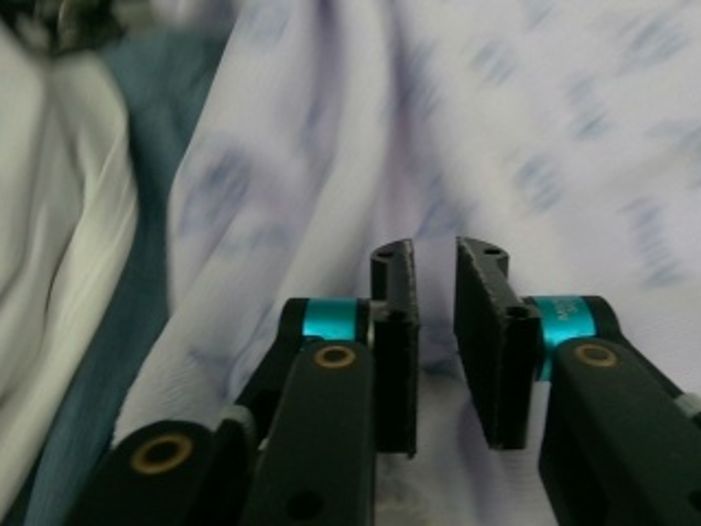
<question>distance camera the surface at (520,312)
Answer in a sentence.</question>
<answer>The photo places the surface at (520,312) at a depth of 79 millimetres.</answer>
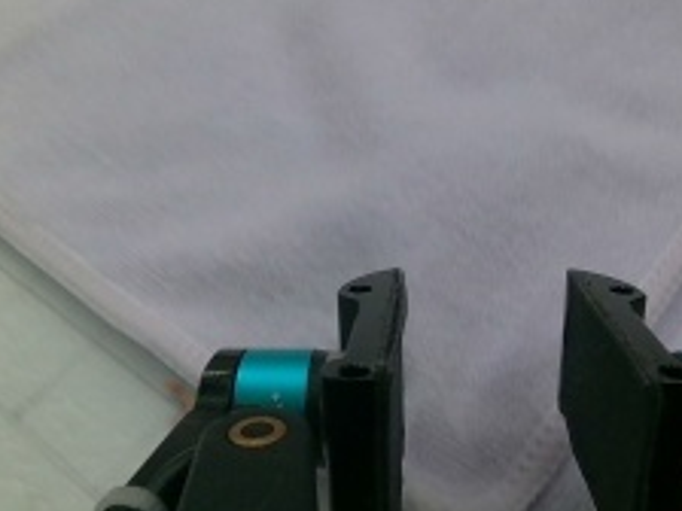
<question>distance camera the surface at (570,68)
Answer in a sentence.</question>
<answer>The photo places the surface at (570,68) at a depth of 172 millimetres.</answer>
